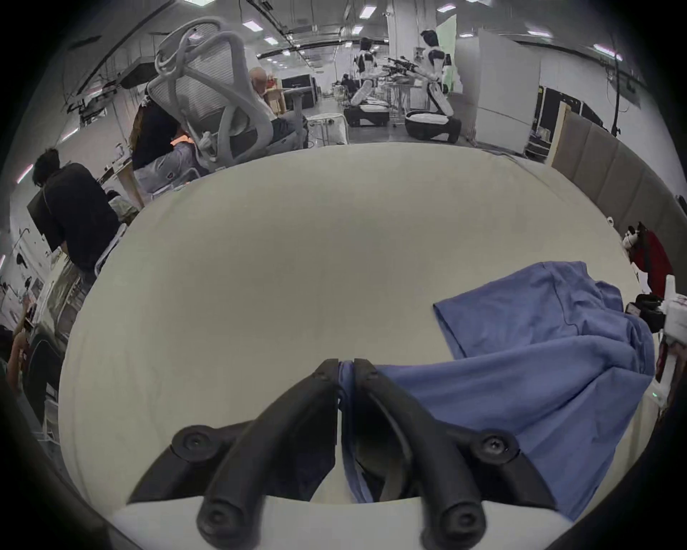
The image puts the point at (198, 346) at a depth of 20.2 centimetres.
In the comparison between the point at (427, 251) and the point at (349, 134), the closer to the camera is the point at (427, 251).
From the look of it, the point at (424, 360) is 17.7 centimetres from the camera.
The distance from the camera to the point at (356, 232) exceeds that to the point at (377, 331) by 9.8 centimetres.
A string stretched from the point at (356, 232) to the point at (198, 346) would measure 27.0 centimetres.
The distance separating the point at (377, 331) and the point at (349, 134) is roughly 289.7 centimetres.
